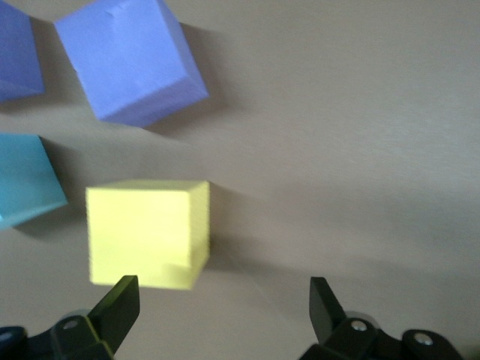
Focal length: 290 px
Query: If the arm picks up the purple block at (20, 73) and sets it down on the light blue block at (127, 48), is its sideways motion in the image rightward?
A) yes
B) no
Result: A)
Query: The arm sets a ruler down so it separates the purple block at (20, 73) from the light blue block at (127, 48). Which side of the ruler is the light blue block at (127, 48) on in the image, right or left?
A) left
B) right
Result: B)
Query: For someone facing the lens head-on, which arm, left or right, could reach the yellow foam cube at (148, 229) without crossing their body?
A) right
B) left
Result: A)
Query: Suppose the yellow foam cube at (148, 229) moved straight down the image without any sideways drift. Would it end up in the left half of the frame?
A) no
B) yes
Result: B)
